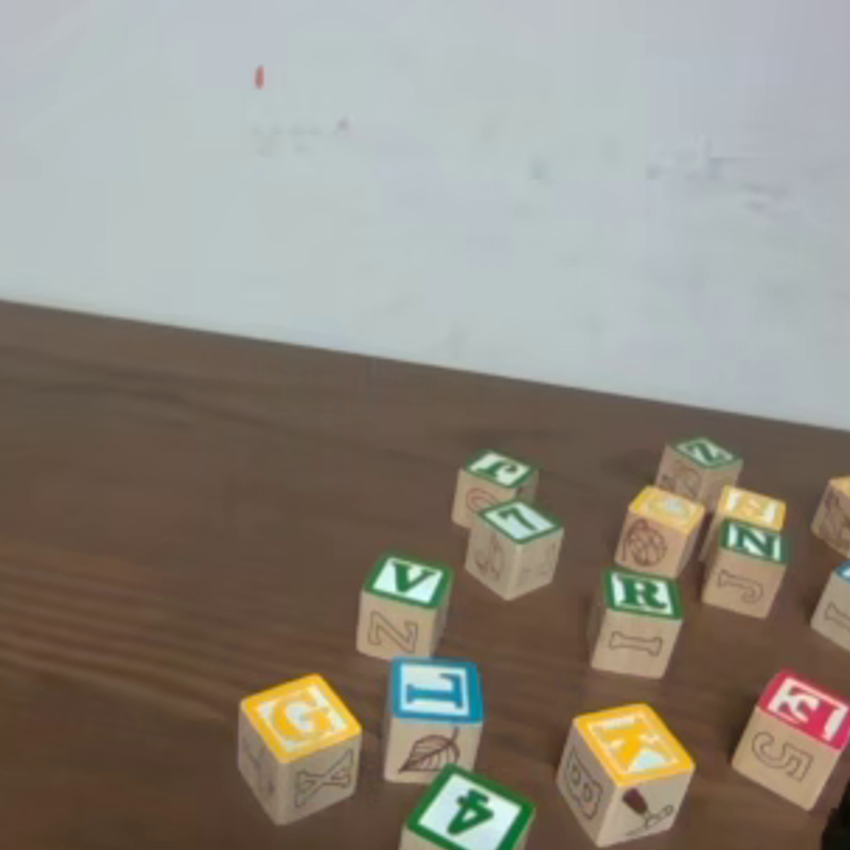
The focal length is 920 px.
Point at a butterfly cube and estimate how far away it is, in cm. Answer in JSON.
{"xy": [436, 685], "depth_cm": 30.8}
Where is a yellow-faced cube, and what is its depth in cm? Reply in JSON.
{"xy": [629, 767], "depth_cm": 28.6}
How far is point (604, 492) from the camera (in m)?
0.50
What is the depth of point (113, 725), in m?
0.32
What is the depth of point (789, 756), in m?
0.31
